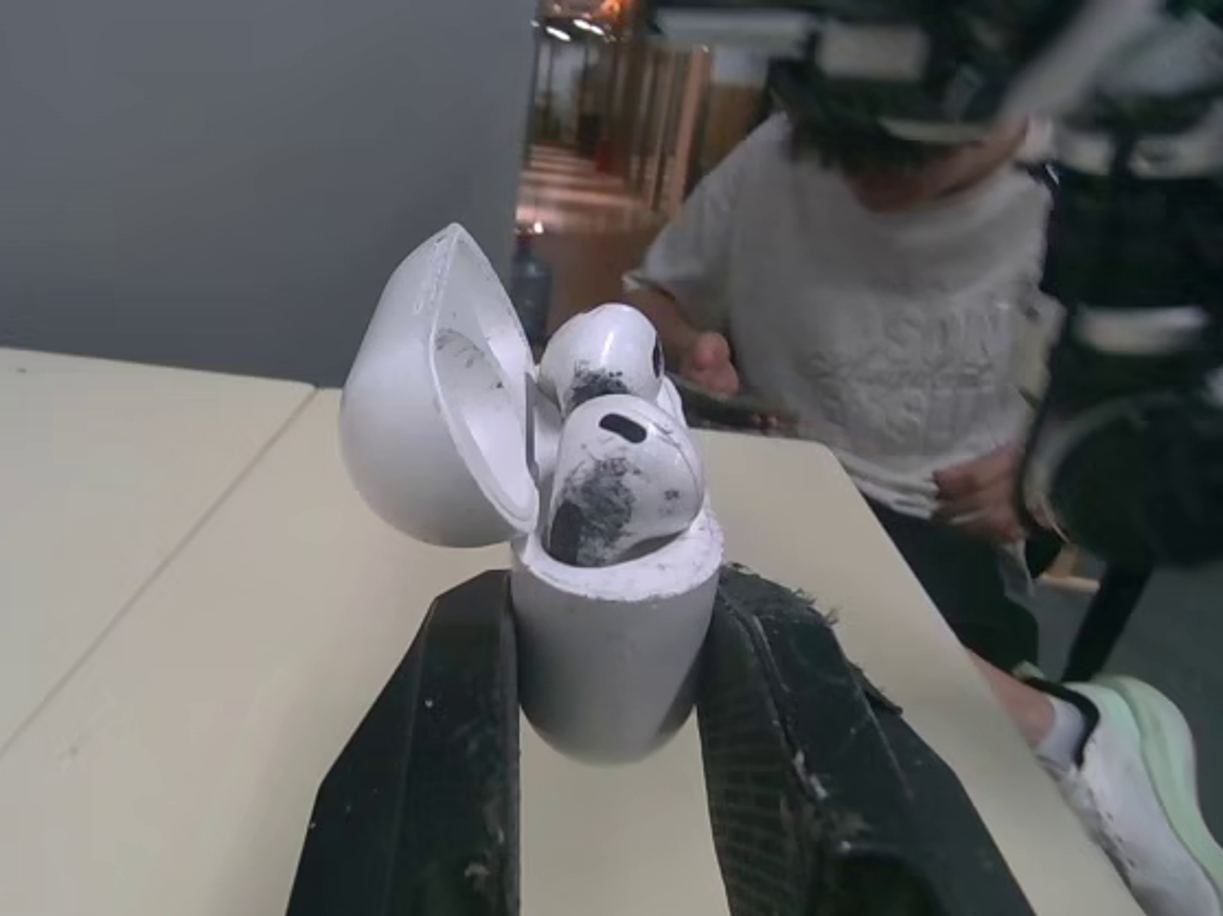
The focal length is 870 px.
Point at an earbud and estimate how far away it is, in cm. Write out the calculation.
Location: (630, 481)
Opposite edges: (624, 395), (624, 559)
Apparent size = 559 − 395 = 164 px
Real size ≈ 1.5 cm
Distance = focal length × real size / apparent size = 870 × 1.5 / 164 = 8.0 cm
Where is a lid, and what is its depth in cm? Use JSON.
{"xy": [435, 404], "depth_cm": 7.4}
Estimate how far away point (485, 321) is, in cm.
9.2
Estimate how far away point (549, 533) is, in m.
0.08
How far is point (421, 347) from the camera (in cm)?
7.6
